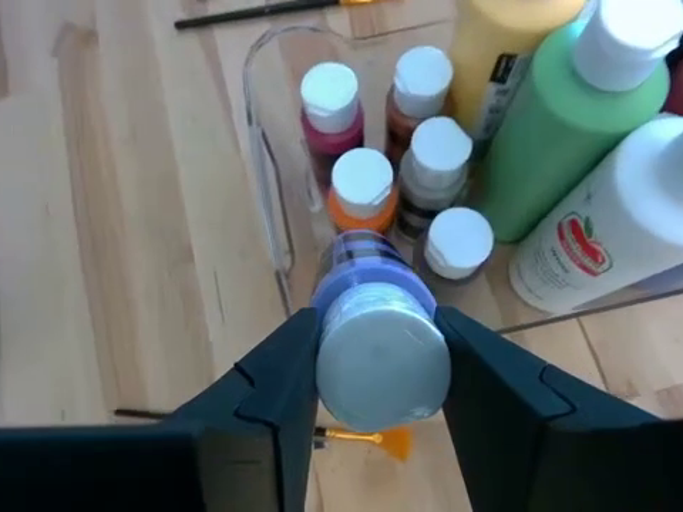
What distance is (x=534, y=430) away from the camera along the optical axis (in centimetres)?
6.3

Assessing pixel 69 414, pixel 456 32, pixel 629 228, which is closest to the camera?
pixel 629 228

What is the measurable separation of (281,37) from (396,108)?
0.166m

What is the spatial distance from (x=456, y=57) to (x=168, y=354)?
0.779 feet

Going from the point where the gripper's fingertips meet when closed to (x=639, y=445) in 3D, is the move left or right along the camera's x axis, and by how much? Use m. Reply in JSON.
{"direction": "right", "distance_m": 0.019}

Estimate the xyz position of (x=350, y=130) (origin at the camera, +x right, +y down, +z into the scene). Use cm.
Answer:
(0.5, -6.3, 23.2)

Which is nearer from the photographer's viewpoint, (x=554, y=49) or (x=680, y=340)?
(x=554, y=49)

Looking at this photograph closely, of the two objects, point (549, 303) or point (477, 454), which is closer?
point (477, 454)

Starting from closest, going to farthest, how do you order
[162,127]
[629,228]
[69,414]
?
[629,228]
[69,414]
[162,127]

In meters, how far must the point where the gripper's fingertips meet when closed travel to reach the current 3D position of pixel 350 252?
0.032

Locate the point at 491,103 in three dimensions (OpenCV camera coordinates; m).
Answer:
(0.073, -0.075, 0.225)

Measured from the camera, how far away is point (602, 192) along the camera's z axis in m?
0.168

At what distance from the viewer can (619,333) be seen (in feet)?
0.908

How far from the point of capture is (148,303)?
0.300 metres

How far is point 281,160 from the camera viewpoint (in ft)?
1.055

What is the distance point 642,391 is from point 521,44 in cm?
21.1

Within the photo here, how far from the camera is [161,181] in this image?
323 millimetres

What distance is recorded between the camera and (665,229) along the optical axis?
15.1 centimetres

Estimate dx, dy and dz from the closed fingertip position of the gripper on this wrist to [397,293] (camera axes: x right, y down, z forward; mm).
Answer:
(2, -9, -8)

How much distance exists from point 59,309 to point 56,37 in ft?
0.732

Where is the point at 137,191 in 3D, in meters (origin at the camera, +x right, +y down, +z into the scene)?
(-0.143, -0.045, 0.322)

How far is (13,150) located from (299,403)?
0.368 meters

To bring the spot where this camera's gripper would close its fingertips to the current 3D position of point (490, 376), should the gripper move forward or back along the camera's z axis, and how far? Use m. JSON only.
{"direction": "back", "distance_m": 0.033}

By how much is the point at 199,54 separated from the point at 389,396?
338 mm

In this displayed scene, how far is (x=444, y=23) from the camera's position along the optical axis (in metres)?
0.344

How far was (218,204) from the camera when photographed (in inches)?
12.43

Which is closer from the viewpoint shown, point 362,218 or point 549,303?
point 362,218
